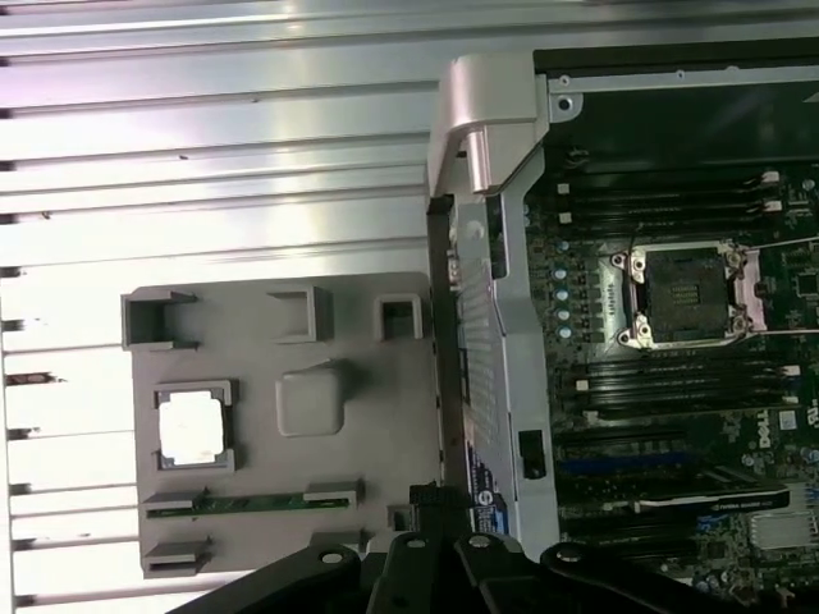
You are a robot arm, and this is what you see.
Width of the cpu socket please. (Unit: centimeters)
9.1

